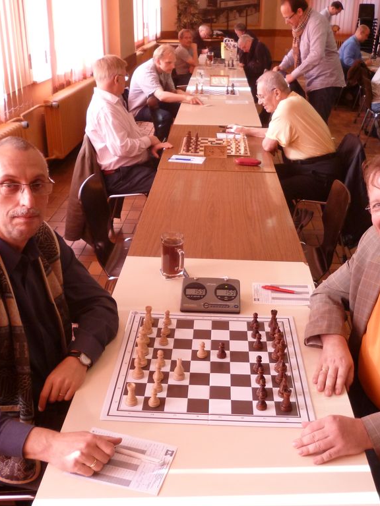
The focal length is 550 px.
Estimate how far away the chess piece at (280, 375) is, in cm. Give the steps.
Edges: (281, 361), (279, 385)
Real span ≈ 6.4 cm
Span in pixels = √((281 - 279)² + (385 - 361)²) = 24 px
Distance from the camera = focal length · real span / span in pixels = 550 · 6.4 / 24 = 146.7 cm
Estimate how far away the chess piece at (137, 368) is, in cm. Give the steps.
Edges: (139, 357), (135, 379)
Real span ≈ 5.9 cm
Span in pixels = √((139 - 135)² + (379 - 357)²) = 22 px
Distance from the camera = focal length · real span / span in pixels = 550 · 5.9 / 22 = 147.5 cm
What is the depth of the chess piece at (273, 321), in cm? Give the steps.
Edges: (275, 309), (271, 332)
Real span ≈ 7.3 cm
Span in pixels = √((275 - 271)² + (332 - 309)²) = 23 px
Distance from the camera = focal length · real span / span in pixels = 550 · 7.3 / 23 = 174.6 cm
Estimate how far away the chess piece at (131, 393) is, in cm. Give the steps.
Edges: (131, 382), (131, 406)
Real span ≈ 6.1 cm
Span in pixels = 406 - 382 = 24 px
Distance from the camera = focal length · real span / span in pixels = 550 · 6.1 / 24 = 139.8 cm
